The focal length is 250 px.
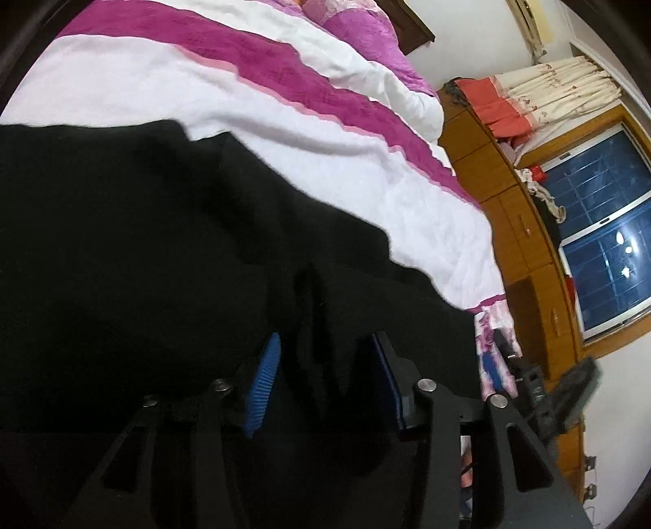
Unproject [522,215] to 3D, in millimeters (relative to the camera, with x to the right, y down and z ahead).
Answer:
(1127, -334, 1082)

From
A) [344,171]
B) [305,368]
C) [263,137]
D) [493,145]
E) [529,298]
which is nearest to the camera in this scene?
[305,368]

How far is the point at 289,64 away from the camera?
213 mm

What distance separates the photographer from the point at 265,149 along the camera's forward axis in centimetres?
14.7

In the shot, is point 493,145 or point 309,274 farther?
point 493,145

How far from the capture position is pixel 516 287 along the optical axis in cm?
108.0

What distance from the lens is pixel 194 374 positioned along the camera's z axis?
0.080 meters

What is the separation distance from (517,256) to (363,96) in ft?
4.196

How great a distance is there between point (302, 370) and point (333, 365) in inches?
0.56

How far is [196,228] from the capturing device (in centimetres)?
9.9

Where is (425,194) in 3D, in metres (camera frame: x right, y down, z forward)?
(0.127, -0.101, 0.290)

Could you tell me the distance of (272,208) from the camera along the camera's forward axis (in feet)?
0.403

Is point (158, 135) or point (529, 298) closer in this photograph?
point (158, 135)

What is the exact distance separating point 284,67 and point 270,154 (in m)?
0.160

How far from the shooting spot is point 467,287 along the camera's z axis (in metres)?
0.307

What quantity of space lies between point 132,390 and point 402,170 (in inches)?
11.60

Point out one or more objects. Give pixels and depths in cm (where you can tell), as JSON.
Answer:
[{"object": "wooden cabinet", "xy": [508, 204], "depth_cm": 114.8}, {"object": "black garment", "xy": [142, 252], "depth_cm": 7.8}, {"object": "window", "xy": [601, 228]}]

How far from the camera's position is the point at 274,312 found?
0.366 feet
